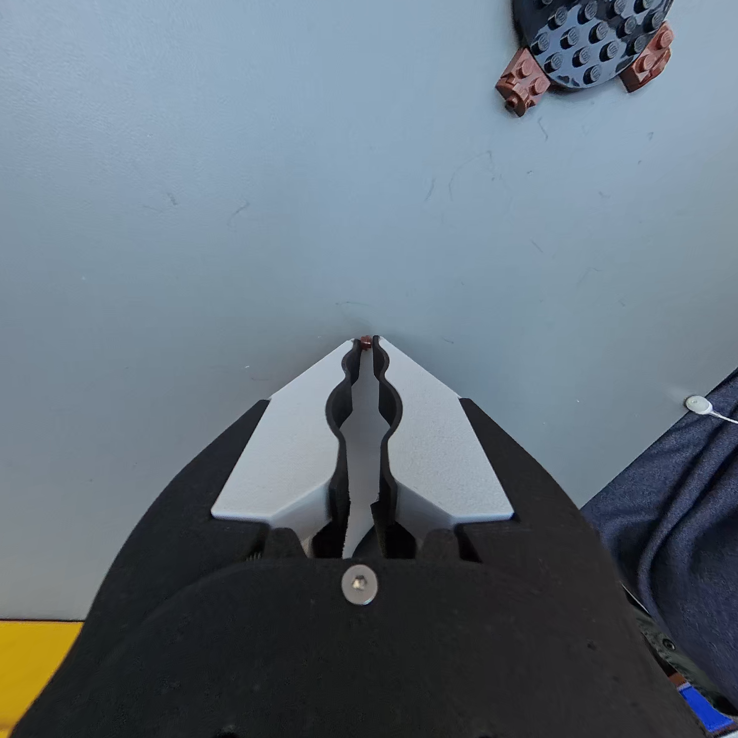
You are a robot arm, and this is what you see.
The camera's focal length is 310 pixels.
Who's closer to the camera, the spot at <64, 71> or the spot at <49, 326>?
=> the spot at <64, 71>
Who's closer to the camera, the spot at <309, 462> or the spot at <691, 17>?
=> the spot at <309, 462>
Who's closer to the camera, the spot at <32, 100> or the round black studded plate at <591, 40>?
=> the spot at <32, 100>
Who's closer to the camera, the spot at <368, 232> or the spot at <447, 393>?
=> the spot at <447, 393>
